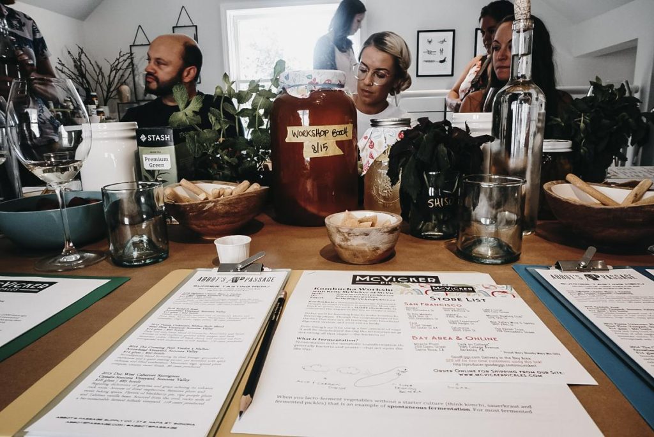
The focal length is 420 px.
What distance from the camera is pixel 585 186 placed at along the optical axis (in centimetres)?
76

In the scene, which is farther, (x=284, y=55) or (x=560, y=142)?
(x=284, y=55)

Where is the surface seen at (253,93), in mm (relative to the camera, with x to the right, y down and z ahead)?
(-179, -302, 1010)

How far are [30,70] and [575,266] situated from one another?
198 cm

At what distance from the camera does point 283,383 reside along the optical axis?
1.22 feet

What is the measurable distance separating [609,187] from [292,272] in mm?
628

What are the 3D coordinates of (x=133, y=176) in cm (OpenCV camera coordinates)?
(-46, -10, 98)

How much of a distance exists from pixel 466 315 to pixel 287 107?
58 centimetres

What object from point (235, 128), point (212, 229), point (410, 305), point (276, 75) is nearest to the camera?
point (410, 305)

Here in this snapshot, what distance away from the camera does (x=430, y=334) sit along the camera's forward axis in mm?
445

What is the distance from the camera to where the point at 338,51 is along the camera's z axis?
11.1 ft

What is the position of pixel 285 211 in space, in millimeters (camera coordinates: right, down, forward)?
(-95, -15, 943)

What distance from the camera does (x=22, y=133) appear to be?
0.66 meters

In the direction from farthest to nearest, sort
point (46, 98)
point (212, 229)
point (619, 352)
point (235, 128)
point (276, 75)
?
point (235, 128)
point (276, 75)
point (212, 229)
point (46, 98)
point (619, 352)

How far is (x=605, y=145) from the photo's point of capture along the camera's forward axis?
911 mm

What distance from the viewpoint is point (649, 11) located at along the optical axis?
10.5ft

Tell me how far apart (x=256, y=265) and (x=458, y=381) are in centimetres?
36

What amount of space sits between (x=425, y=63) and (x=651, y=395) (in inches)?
166

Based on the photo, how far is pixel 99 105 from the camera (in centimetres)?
463

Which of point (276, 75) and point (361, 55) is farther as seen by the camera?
point (361, 55)

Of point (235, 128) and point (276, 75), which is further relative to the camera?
point (235, 128)

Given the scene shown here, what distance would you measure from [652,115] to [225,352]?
1.03m

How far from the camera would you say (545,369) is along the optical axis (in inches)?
15.0
